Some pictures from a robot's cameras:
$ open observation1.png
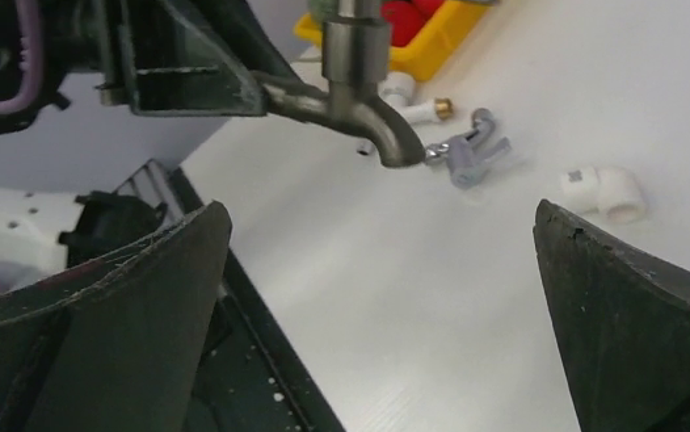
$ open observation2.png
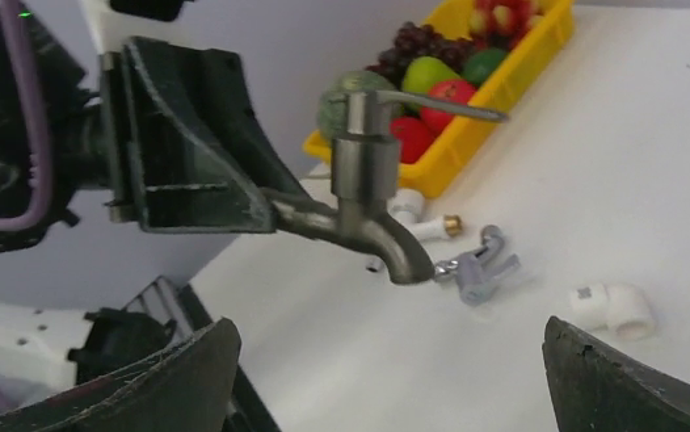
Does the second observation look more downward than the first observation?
no
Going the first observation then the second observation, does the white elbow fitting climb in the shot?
no
